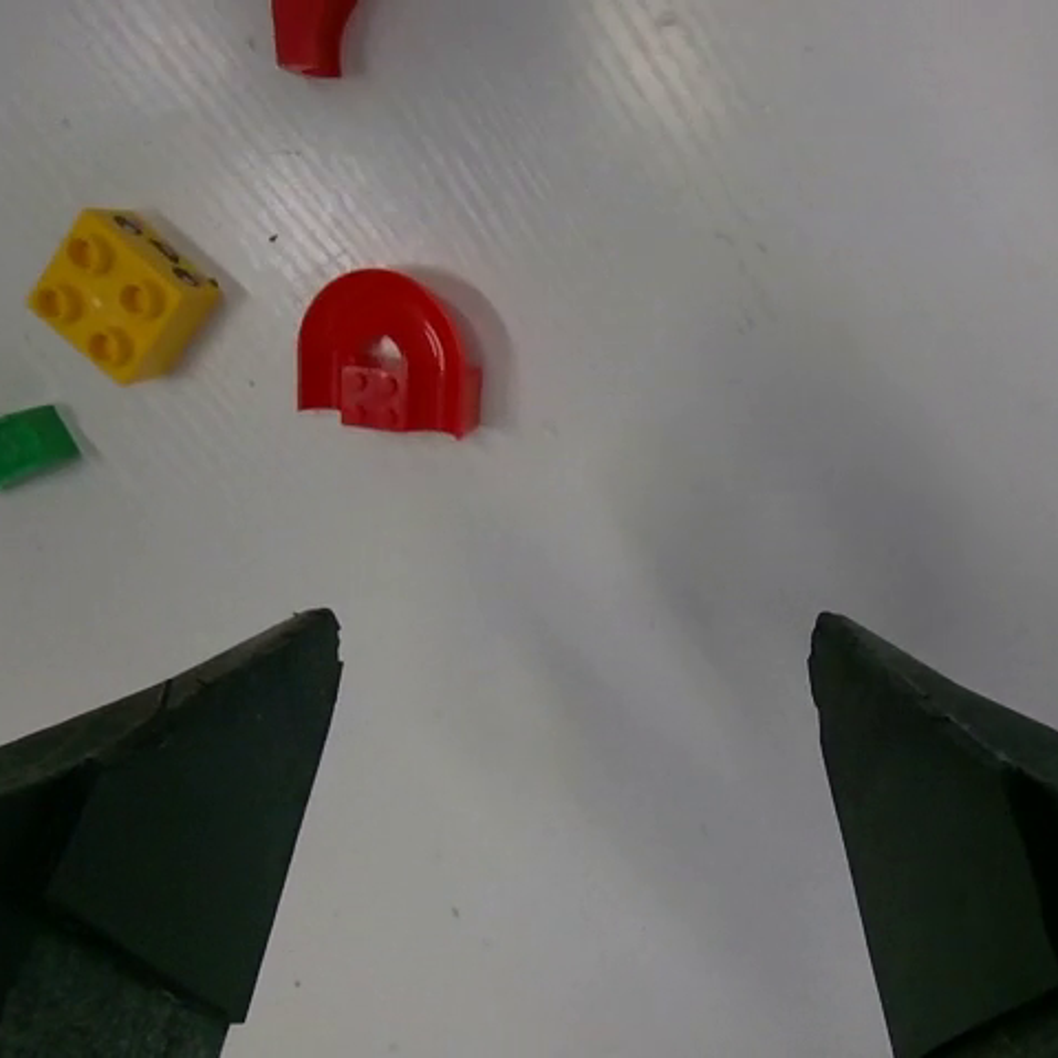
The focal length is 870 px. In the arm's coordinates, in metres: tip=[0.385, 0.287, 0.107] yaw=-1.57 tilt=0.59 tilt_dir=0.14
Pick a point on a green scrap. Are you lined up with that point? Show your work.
Green scrap: at (18, 446)
Going straight down, the gripper lands at: (618, 493)
Gap right in the image ≈ -0.166 m
Gap up in the image ≈ 0.013 m
Image right, in the arm's axes = (cos(yaw), sin(yaw)) = (cos(-1.57), sin(-1.57)) = (0.001, -1.000)
Image up, in the arm's axes = (-sin(yaw), cos(yaw)) = (1.000, 0.001)
Move = gap right × image right + gap up × image up = -0.166 × (0.001, -1.000) + 0.013 × (1.000, 0.001) = (0.013, 0.166) m
Goal = tip + move = (0.385, 0.287) + (0.013, 0.166) = (0.398, 0.453) m
Distance to move = √(0.013² + 0.166²) = 0.167 m
Lined up (within 0.02 m)? 0.167 ≥ 0.02, so no
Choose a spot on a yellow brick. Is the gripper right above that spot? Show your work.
Yellow brick: at (122, 296)
Going straight down, the gripper lands at: (618, 493)
Gap right in the image ≈ -0.121 m
Gap up in the image ≈ 0.054 m
Image right, in the arm's axes = (cos(yaw), sin(yaw)) = (cos(-1.57), sin(-1.57)) = (0.001, -1.000)
Image up, in the arm's axes = (-sin(yaw), cos(yaw)) = (1.000, 0.001)
Move = gap right × image right + gap up × image up = -0.121 × (0.001, -1.000) + 0.054 × (1.000, 0.001) = (0.054, 0.121) m
Goal = tip + move = (0.385, 0.287) + (0.054, 0.121) = (0.439, 0.408) m
Distance to move = √(0.054² + 0.121²) = 0.133 m
Lined up (within 0.02 m)? 0.133 ≥ 0.02, so no
